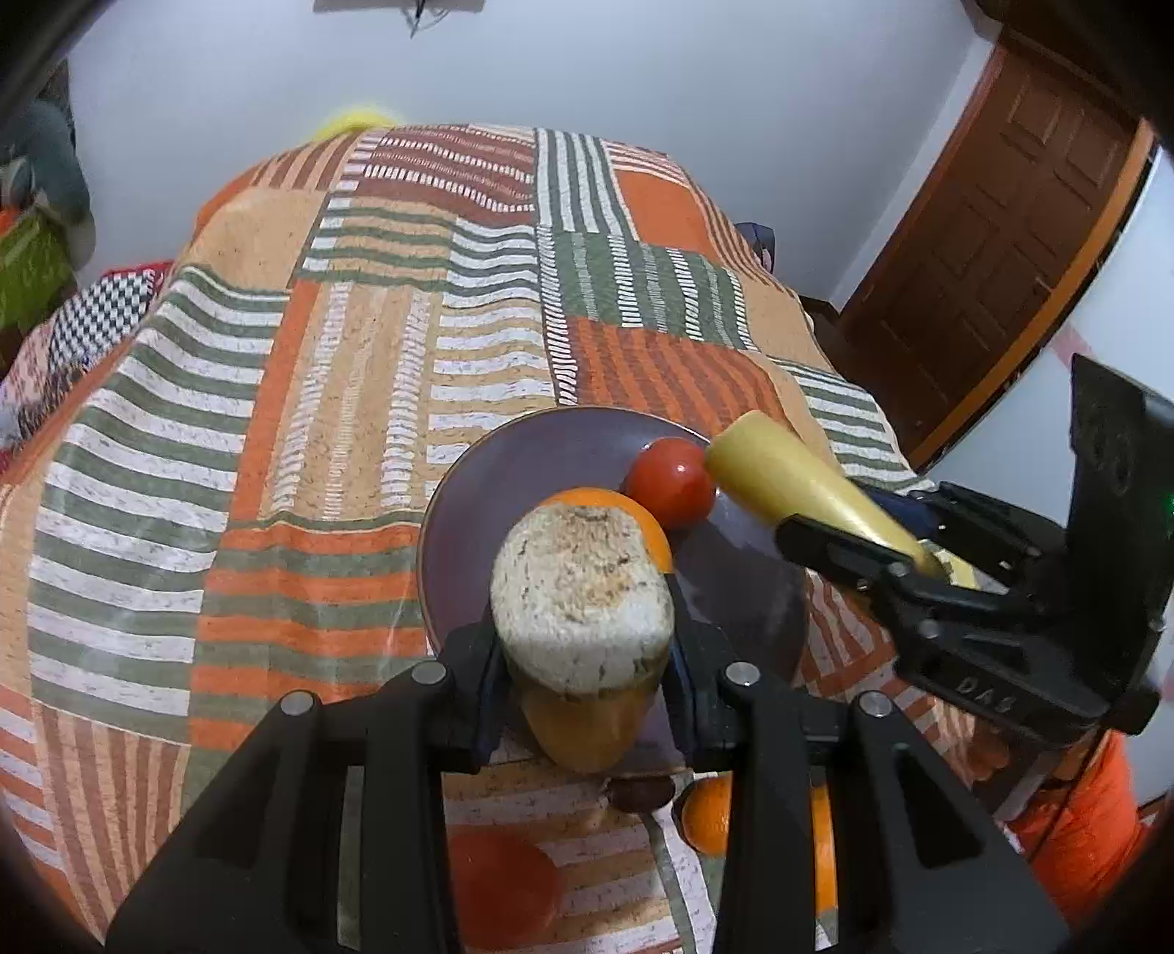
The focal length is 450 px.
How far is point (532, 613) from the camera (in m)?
0.08
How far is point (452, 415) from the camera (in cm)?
24.7
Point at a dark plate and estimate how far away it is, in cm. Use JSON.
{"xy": [735, 581], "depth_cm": 22.8}
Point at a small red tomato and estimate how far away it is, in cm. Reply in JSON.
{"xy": [670, 481], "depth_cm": 21.6}
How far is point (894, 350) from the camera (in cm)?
168.4
